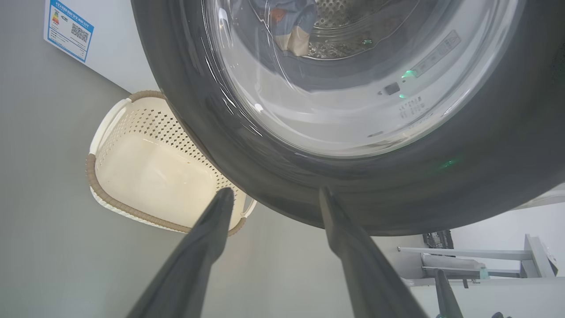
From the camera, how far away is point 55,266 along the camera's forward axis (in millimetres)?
298

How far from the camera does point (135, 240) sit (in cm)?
38.6

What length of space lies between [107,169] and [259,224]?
37.7cm

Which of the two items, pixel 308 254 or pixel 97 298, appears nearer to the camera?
pixel 97 298

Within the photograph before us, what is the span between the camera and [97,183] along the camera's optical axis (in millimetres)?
271

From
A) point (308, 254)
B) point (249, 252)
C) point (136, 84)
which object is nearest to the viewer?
point (136, 84)

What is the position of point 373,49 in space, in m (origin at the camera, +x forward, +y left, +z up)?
(0.354, -0.152, 0.174)

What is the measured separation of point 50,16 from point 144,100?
0.188 meters

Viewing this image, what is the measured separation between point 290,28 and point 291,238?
57.8 cm

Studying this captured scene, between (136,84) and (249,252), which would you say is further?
(249,252)

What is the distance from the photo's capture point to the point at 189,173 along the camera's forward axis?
1.689 ft

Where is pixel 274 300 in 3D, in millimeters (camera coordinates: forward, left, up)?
(539, 19, -374)

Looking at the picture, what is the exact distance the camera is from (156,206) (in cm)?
43.4

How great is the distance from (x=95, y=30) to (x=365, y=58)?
443mm

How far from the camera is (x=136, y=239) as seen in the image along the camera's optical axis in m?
0.388

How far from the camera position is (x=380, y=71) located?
1.163 feet

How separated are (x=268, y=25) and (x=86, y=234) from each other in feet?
1.526

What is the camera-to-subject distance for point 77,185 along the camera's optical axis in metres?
0.353

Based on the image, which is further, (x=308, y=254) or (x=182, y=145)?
(x=308, y=254)

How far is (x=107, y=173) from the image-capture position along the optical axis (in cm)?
39.4

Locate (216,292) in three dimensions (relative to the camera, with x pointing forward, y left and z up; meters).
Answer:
(0.446, 0.137, -0.293)

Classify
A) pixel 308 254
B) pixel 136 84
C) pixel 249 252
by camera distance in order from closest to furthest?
pixel 136 84 → pixel 249 252 → pixel 308 254

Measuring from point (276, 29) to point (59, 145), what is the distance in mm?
425
